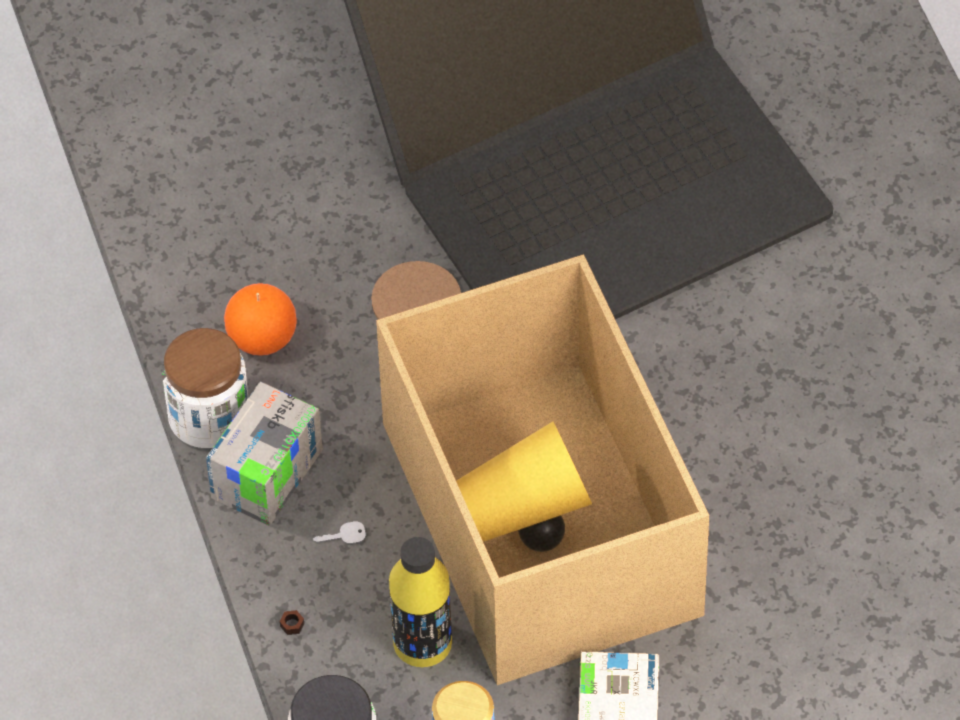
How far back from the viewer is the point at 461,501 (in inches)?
147.66

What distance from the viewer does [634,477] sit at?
394.8 cm

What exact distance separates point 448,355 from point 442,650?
280mm

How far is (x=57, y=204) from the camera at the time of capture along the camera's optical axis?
200.82 inches

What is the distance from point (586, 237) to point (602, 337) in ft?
0.75

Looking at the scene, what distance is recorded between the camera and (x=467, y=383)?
3985 millimetres

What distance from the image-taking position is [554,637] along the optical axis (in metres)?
3.81

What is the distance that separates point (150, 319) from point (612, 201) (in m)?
0.46

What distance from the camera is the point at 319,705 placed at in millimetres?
3716

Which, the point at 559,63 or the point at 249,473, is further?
the point at 559,63

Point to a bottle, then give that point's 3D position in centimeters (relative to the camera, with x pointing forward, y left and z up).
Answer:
[420,605], at (376.5, 5.2, -21.5)

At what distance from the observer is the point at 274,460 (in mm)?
3896

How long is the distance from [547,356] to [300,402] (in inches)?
9.47

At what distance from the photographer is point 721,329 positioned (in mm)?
4055

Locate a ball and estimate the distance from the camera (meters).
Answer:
(543, 534), 3.884 meters

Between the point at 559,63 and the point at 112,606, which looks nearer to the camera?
the point at 559,63

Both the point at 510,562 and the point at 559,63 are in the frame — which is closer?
the point at 510,562

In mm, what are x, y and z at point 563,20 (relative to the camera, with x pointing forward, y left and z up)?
(4152, -81, 328)

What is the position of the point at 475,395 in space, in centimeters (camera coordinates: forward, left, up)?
(400.6, 0.4, -3.3)
